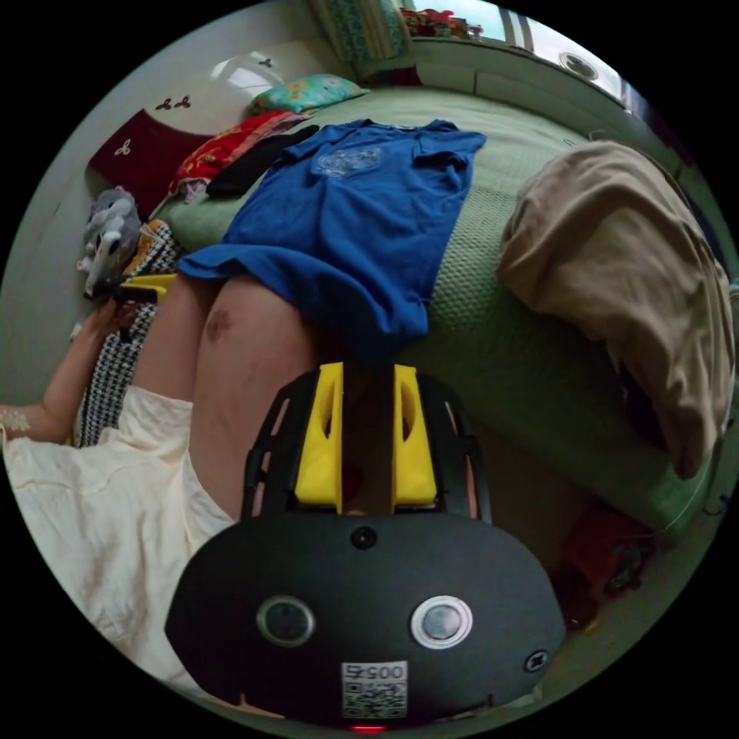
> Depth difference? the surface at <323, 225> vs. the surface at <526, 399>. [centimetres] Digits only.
5.7
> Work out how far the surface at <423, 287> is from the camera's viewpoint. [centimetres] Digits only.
23.6
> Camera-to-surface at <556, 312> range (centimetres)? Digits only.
11.6
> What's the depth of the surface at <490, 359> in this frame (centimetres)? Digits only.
21.9
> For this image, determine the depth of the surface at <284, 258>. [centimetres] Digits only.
18.8
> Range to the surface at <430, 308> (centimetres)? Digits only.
23.7
